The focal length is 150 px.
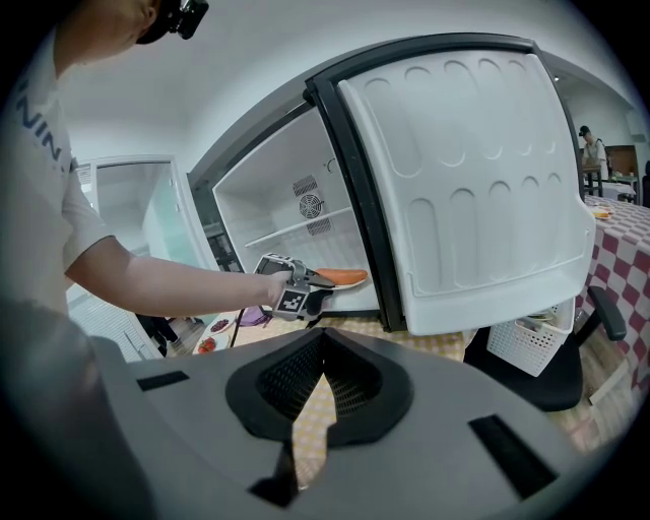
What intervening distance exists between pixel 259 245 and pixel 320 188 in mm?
257

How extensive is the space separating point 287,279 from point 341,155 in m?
0.227

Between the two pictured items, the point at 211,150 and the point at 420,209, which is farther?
the point at 211,150

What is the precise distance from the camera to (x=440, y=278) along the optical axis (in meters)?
0.188

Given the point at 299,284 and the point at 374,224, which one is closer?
the point at 374,224

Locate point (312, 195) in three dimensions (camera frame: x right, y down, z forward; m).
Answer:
(-0.043, -0.190, 0.448)

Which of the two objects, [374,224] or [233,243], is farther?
[233,243]

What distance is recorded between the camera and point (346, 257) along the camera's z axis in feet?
1.614

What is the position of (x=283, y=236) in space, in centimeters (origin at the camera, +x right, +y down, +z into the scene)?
(-15.6, -7.9, 54.6)

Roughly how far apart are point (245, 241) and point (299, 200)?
208 millimetres

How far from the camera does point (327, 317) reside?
0.374m

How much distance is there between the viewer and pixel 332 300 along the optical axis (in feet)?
1.187

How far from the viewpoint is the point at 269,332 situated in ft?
1.286

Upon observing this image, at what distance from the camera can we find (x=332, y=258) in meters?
0.512

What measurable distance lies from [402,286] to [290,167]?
400mm

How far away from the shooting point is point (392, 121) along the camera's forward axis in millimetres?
139

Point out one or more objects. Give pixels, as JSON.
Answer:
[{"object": "plate", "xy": [345, 280]}]

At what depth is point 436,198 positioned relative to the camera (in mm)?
158
